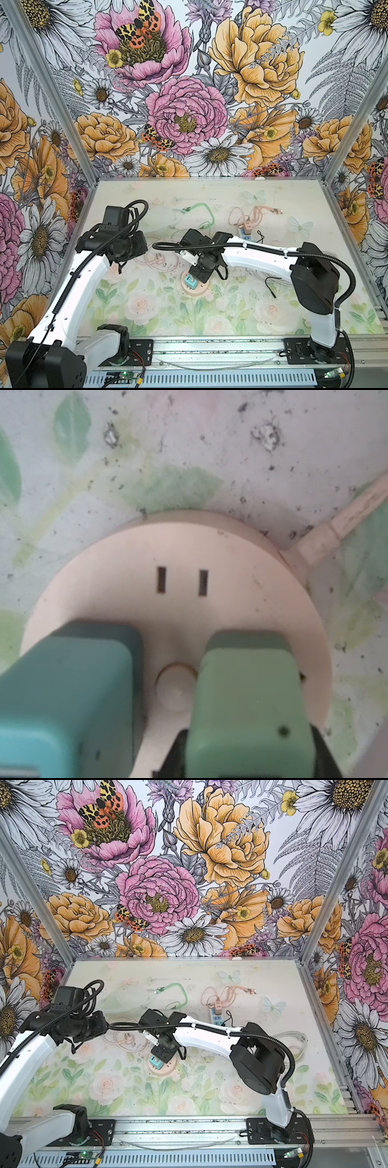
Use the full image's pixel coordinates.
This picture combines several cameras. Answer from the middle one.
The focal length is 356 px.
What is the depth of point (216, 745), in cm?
6.8
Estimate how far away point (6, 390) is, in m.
0.12
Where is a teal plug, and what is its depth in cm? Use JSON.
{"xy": [41, 719], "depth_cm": 6.9}
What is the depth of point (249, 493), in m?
0.13
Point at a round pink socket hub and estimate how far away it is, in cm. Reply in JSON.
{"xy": [178, 560], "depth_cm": 10.6}
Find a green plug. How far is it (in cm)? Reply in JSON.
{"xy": [247, 719], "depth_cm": 7.2}
